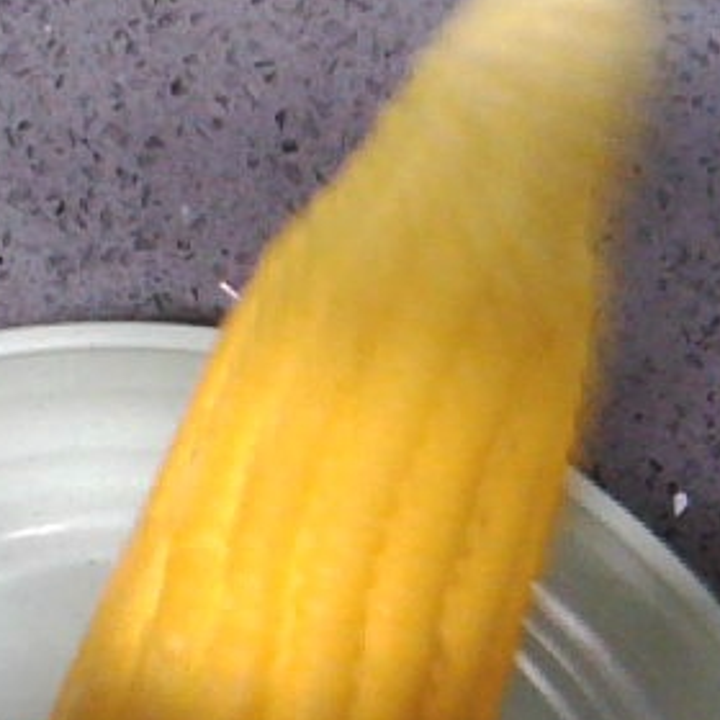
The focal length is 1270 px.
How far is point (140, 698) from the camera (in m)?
0.14
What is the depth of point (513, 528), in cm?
14.6
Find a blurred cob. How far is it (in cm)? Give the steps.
Position in the image: (333, 693)
Edge pixels: (133, 541), (508, 675)
Apparent size = sqrt((508 - 133)^2 + (675 - 541)^2) = 398 px
True size: about 4.7 cm
Distance = focal length * true size / apparent size = 1270 * 4.7 / 398 = 15.0 cm
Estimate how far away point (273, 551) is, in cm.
14.2
